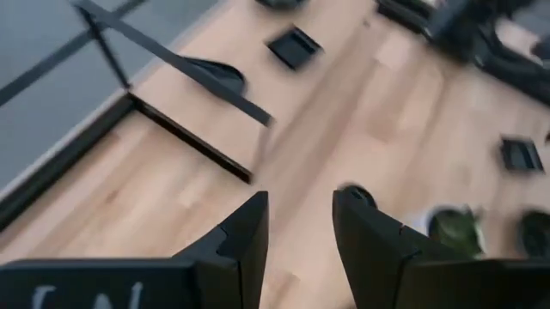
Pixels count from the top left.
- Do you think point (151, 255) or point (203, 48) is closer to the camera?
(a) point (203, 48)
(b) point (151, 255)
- (b)
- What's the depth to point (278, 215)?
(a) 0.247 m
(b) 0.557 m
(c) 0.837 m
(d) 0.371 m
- (d)
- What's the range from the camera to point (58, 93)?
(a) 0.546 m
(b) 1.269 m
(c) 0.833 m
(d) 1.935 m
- (b)
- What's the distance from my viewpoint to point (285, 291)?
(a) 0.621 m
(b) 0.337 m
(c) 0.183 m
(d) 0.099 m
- (b)
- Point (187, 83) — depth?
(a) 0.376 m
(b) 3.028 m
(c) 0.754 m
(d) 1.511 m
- (a)
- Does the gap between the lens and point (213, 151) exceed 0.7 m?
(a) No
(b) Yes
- (a)
